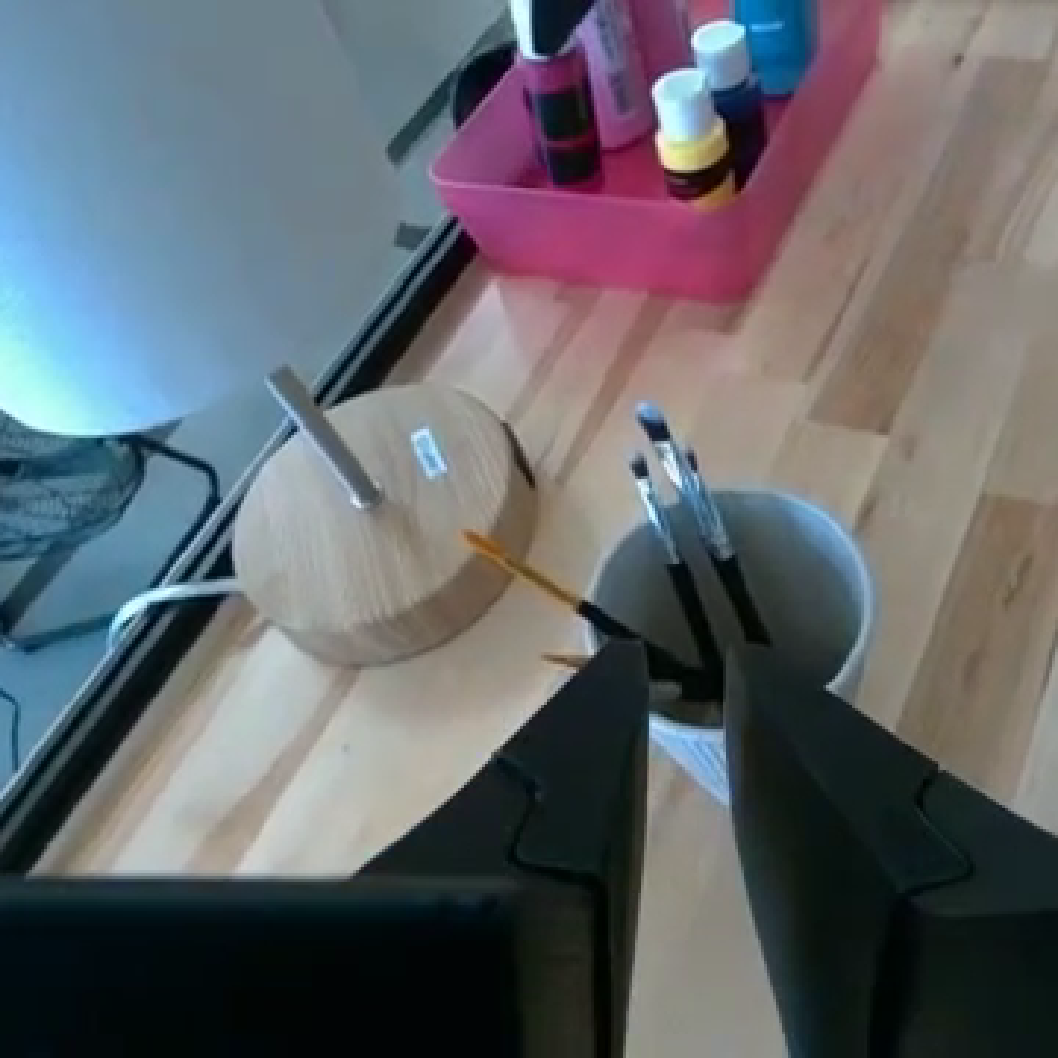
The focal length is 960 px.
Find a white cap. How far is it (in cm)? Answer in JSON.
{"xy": [683, 92], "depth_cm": 44.4}
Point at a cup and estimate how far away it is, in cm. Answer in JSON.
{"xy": [800, 553], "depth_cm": 29.2}
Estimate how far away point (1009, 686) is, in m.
0.346
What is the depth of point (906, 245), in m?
0.487
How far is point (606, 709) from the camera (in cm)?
8.6
